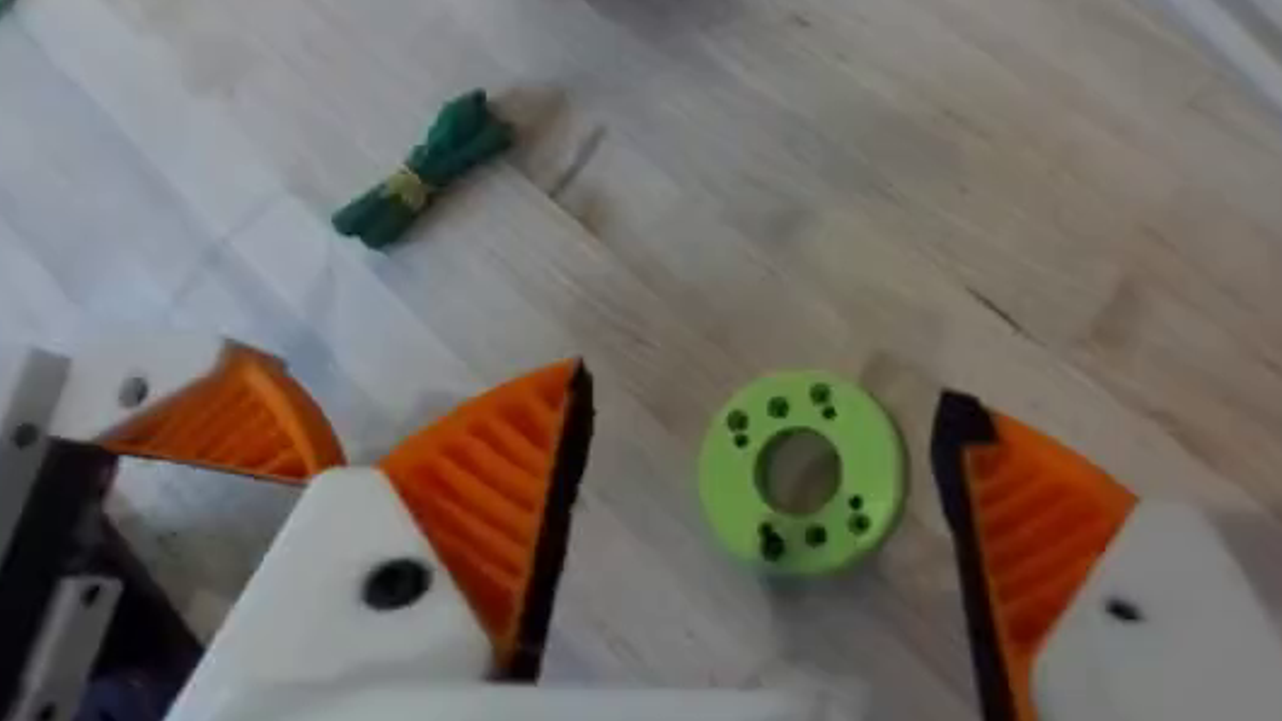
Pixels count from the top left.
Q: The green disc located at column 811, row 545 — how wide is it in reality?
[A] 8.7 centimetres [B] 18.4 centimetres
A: [A] 8.7 centimetres
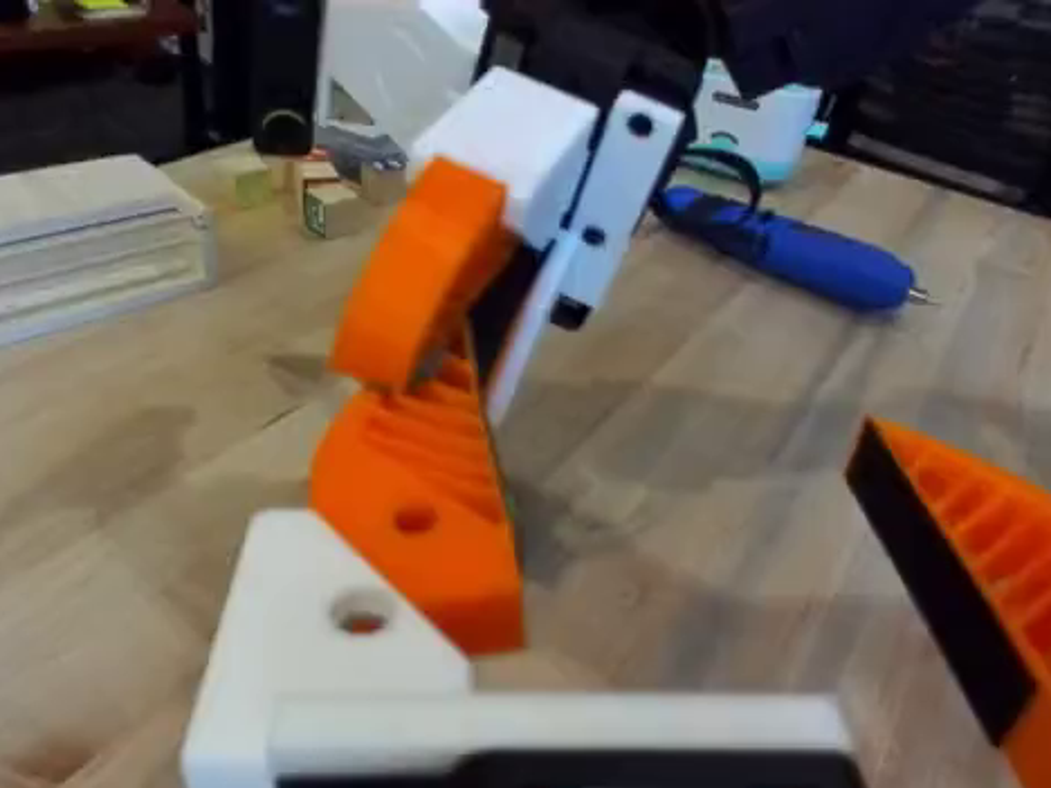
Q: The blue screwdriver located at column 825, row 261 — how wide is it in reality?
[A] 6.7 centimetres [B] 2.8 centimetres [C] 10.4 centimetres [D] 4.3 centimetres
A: [D] 4.3 centimetres
